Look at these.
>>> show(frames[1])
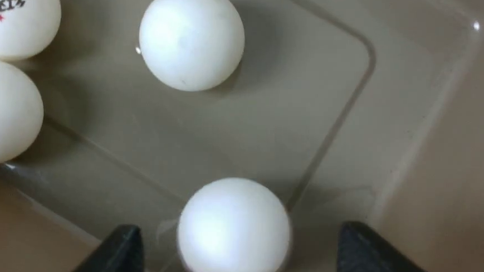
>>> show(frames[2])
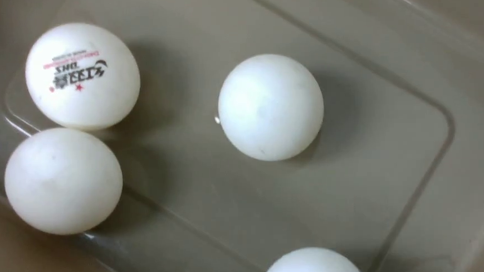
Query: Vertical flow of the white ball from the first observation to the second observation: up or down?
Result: down
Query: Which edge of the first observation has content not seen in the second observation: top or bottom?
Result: bottom
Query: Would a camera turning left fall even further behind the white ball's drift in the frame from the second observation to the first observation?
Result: no
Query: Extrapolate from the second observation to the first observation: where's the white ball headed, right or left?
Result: left
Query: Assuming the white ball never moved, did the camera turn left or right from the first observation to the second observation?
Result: left
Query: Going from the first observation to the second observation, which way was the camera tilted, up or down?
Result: up
